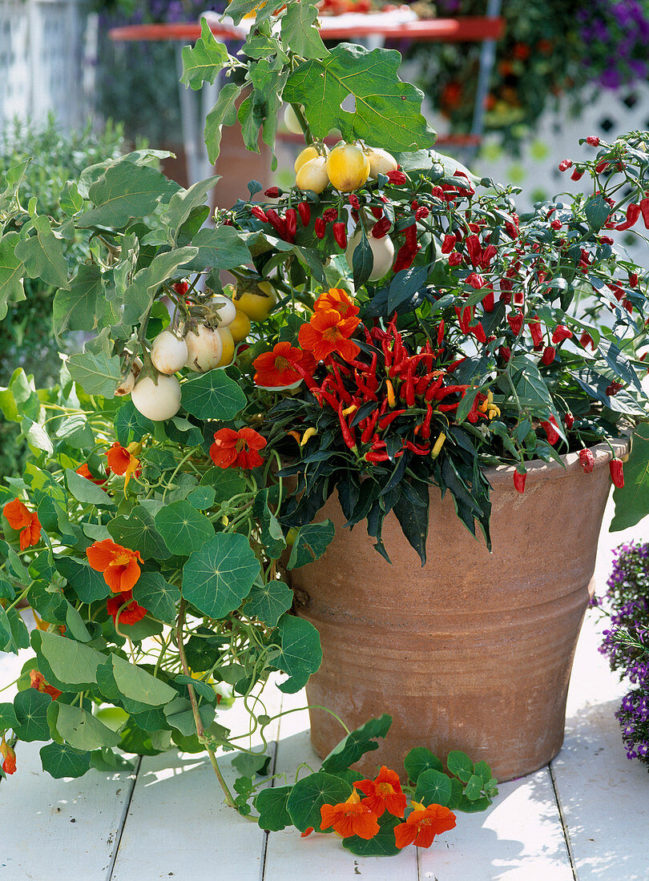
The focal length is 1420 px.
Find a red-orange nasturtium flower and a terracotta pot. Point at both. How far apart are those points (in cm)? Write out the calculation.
Red-orange nasturtium flower: pixel (282, 366), depth ~ 150.4 cm
Terracotta pot: pixel (461, 623), depth ~ 153.3 cm
Gap across the image ~ 33.7 cm
Depth gap = 153.3 - 150.4 = 2.9 cm
Distance = sqrt(gap across the image**2 + depth gap**2) = sqrt(33.7**2 + 2.9**2) = 33.8 cm
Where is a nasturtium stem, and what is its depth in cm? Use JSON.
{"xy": [195, 708], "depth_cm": 147.5}
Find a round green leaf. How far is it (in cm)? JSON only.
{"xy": [219, 574], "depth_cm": 141.8}
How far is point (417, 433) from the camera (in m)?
1.46
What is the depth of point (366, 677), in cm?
157.5
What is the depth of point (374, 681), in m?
1.57
